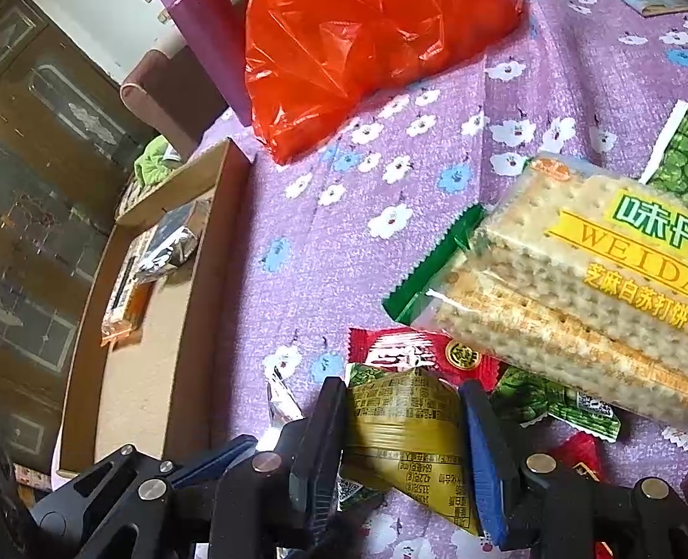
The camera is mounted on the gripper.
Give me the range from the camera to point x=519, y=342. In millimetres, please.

About 96 millimetres.

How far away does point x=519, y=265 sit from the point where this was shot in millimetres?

About 90 millimetres.

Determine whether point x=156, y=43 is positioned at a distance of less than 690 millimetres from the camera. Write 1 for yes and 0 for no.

0

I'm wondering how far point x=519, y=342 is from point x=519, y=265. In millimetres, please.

About 22 millimetres.

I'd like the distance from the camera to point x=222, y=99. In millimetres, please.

About 1323 millimetres.

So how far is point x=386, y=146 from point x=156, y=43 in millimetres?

About 1371 millimetres.

